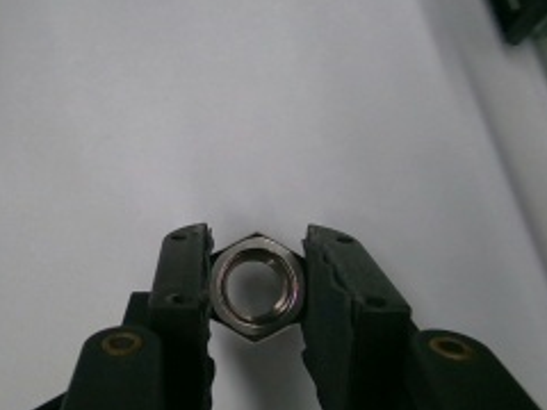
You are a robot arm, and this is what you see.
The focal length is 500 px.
Give a pixel on a metal nut, and its distance along the optical axis in centimetres. Write 'missing' for anything that's not in the picture.
(254, 288), 10.4 cm
